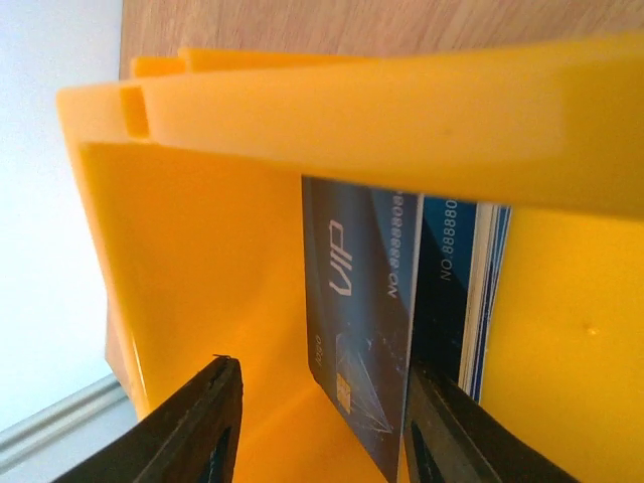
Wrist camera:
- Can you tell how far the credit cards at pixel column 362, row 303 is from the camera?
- approximately 0.094 m
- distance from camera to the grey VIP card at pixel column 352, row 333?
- approximately 0.102 m
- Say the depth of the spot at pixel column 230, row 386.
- approximately 0.087 m
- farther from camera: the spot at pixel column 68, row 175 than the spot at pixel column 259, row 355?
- yes
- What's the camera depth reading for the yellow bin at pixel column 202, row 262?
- approximately 0.092 m
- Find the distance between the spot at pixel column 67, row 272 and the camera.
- approximately 0.299 m
